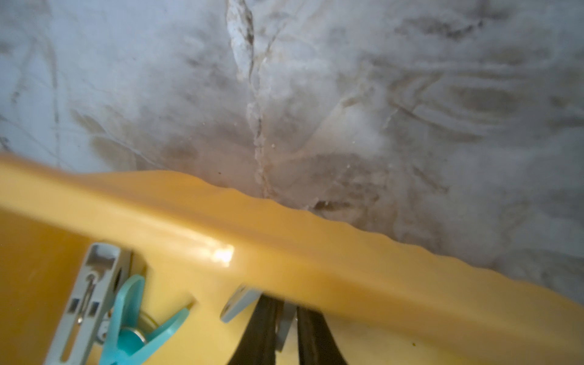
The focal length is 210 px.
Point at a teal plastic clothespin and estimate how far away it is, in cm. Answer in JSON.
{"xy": [128, 345], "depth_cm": 9.4}
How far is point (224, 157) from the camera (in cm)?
9.2
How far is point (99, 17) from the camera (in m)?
0.09
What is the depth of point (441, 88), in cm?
8.4
